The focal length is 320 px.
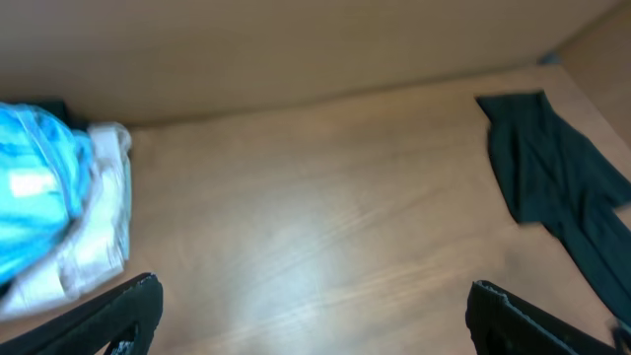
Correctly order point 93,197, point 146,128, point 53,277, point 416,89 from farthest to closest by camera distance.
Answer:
point 416,89
point 146,128
point 93,197
point 53,277

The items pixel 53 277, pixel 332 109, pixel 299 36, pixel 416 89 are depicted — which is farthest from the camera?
pixel 416 89

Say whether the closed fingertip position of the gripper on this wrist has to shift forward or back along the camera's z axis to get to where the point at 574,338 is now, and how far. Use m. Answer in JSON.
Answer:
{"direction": "back", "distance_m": 0.034}

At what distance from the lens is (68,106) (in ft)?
1.542

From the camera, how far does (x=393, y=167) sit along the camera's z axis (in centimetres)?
64.9

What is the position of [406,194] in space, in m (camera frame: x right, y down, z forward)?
(0.176, 0.032, 0.626)

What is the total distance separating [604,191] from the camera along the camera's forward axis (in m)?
0.713

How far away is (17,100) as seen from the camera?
43.2cm

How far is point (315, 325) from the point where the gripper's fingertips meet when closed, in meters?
0.438

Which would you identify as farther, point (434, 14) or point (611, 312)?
point (611, 312)

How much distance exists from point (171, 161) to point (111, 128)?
0.364ft

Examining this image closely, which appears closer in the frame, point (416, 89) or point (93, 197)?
point (93, 197)

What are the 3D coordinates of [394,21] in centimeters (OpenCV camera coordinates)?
(12.9, -25.9, 52.5)

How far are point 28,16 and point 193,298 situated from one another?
392mm

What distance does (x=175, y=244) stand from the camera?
499mm

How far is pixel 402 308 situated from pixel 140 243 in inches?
16.94

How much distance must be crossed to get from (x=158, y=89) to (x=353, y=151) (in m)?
0.364

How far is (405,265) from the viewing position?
0.562 meters

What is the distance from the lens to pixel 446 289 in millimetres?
558

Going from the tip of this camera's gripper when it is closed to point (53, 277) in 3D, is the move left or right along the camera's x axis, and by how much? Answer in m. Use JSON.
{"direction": "left", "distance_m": 0.295}

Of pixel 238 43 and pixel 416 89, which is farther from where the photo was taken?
pixel 416 89

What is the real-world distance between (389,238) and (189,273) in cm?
34.0

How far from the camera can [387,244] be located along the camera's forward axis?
1.880 feet

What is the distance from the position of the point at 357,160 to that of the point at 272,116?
19.0cm

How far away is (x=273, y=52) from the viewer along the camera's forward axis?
0.503 m

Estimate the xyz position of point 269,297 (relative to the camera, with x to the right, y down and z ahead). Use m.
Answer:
(-0.073, 0.184, 0.493)

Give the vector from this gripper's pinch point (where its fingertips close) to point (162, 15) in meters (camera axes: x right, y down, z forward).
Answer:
(-0.183, -0.228, 0.283)
